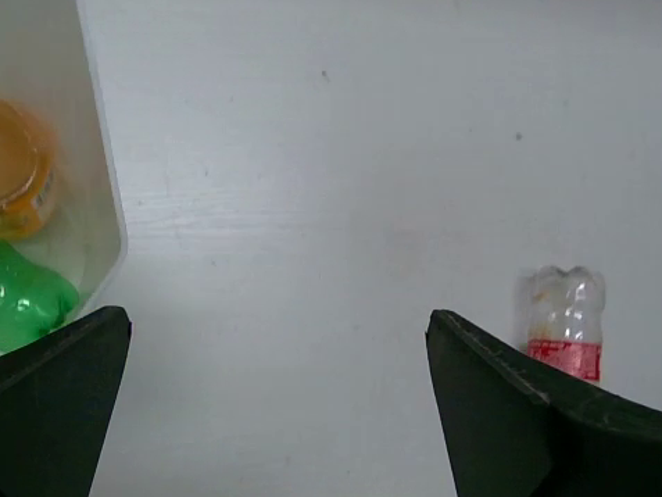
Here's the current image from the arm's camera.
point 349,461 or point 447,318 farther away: point 349,461
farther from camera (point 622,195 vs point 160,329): point 622,195
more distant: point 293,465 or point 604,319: point 604,319
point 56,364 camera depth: 10 centimetres
